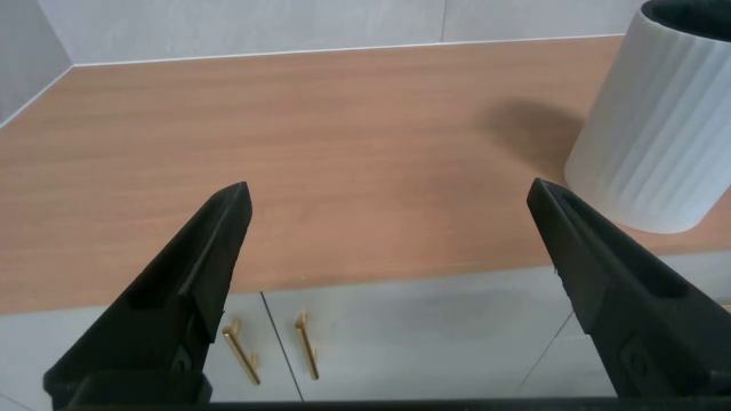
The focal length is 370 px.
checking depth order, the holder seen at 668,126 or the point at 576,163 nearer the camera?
The holder seen at 668,126

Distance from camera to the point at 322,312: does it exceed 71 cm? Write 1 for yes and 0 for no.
0

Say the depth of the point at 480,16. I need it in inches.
Approx. 30.9 in

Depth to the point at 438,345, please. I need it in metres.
Approx. 0.529 m

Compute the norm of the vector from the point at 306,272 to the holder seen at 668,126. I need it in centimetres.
Approx. 37.2 cm

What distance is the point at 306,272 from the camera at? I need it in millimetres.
Approx. 383 mm

